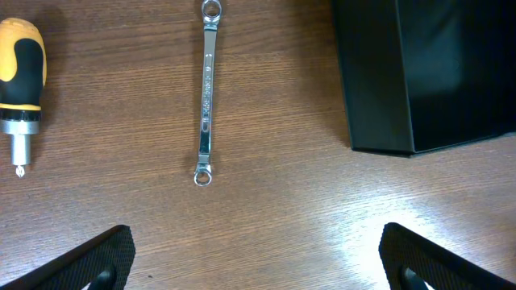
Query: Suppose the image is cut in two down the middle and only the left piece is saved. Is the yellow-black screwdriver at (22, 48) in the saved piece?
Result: yes
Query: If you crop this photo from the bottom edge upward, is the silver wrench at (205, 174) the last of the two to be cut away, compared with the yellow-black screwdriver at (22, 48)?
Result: no
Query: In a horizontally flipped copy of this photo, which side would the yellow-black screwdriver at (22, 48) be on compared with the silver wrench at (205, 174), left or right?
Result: right
